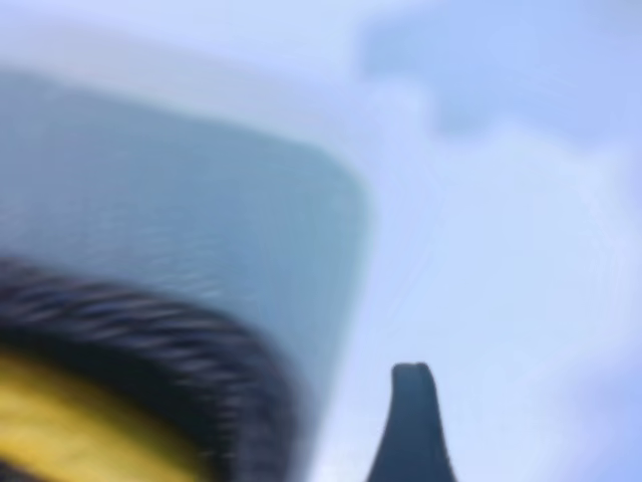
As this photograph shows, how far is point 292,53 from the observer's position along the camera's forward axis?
8.75 inches

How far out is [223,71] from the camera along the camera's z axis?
22.5 centimetres

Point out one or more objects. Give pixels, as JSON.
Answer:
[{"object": "banana", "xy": [70, 433]}]
